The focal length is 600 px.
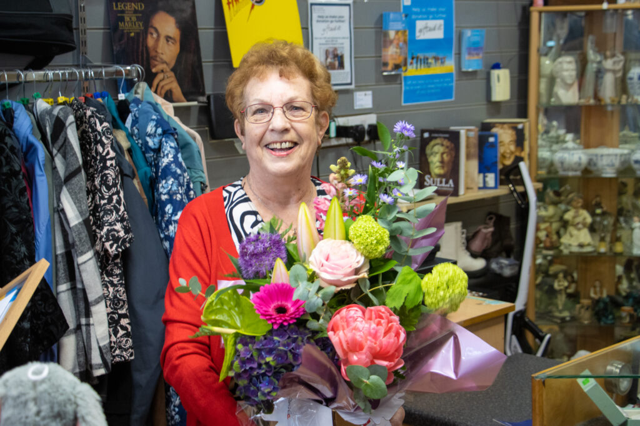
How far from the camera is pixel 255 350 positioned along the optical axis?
812 millimetres

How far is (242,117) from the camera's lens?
53.1 inches

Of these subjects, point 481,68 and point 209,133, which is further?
point 481,68

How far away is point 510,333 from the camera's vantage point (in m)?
3.10

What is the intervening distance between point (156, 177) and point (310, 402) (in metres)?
1.21

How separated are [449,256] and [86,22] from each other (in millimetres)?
2123

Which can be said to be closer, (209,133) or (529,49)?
(209,133)

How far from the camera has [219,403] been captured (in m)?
1.07

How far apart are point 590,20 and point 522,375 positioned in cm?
275

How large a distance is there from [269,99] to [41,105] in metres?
0.82

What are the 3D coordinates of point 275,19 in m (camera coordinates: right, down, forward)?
(-0.20, -0.85, 2.63)

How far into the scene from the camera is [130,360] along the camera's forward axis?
1761 mm

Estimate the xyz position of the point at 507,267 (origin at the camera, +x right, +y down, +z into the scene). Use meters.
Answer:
(1.04, 0.30, 3.29)

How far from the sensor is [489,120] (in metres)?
3.56

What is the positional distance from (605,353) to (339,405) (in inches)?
19.2

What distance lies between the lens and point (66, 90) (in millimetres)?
2164

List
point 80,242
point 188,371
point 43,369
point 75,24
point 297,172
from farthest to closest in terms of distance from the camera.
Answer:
point 75,24 → point 80,242 → point 297,172 → point 188,371 → point 43,369

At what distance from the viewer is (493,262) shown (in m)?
3.32

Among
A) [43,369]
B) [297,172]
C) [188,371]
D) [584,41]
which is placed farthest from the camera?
[584,41]

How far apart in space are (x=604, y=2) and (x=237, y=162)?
2.43m

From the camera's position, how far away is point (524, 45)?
3.82 meters

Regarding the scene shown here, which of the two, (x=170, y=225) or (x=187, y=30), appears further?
(x=187, y=30)

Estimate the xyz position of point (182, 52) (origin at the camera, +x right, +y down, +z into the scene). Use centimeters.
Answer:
(-55, -65, 240)
